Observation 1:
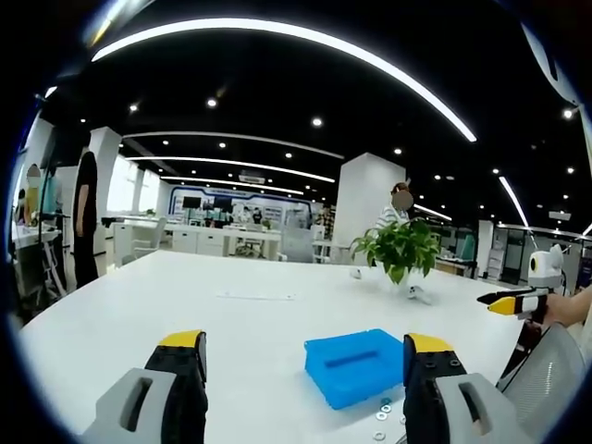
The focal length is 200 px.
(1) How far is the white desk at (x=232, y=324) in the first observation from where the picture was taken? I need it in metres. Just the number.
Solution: 0.383
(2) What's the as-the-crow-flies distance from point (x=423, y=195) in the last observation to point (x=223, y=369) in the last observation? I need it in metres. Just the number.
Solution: 5.386
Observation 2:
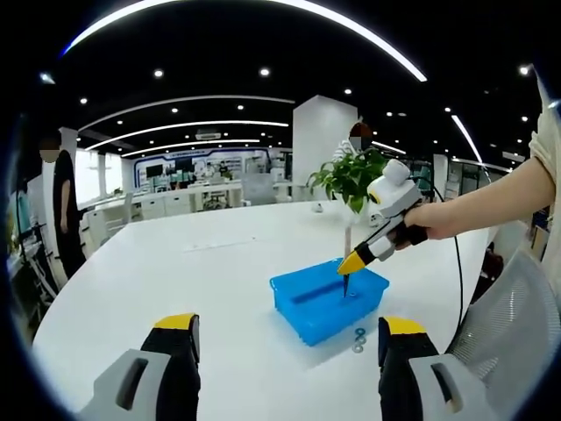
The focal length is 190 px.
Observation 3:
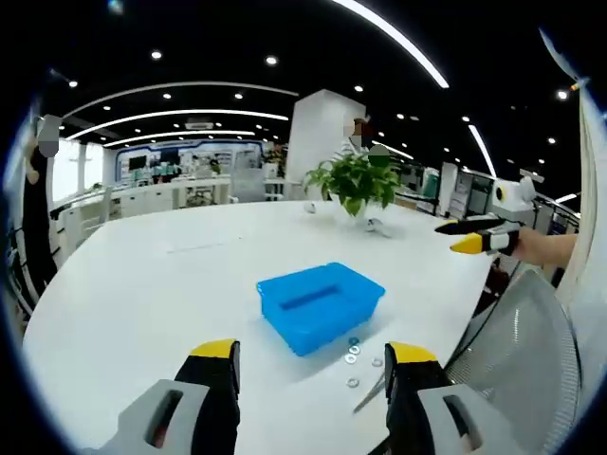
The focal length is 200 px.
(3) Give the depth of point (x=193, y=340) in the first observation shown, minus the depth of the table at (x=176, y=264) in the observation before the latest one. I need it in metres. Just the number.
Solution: -0.332
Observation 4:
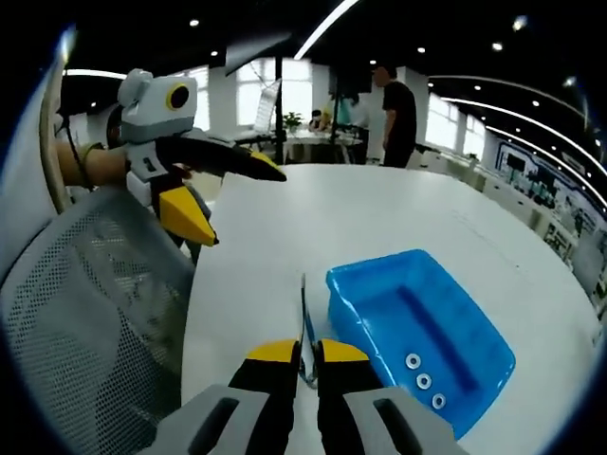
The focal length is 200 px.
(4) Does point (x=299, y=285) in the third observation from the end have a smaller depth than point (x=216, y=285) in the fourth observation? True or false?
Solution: False
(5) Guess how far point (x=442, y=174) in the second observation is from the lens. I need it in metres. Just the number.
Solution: 3.923
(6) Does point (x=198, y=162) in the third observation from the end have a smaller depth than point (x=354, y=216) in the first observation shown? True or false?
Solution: False
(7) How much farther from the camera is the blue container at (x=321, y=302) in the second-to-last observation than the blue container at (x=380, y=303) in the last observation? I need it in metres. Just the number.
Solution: 0.140
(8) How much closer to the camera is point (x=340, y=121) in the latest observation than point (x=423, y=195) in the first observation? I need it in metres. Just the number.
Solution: 2.783
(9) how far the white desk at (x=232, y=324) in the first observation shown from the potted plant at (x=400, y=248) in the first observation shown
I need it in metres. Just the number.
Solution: 0.597
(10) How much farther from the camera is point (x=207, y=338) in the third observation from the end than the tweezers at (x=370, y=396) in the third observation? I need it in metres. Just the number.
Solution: 0.040
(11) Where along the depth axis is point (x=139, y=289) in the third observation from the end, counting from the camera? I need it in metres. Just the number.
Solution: 0.286
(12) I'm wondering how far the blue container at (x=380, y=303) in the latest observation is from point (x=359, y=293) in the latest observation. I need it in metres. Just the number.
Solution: 0.031
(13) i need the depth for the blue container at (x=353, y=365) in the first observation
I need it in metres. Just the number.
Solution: 0.289
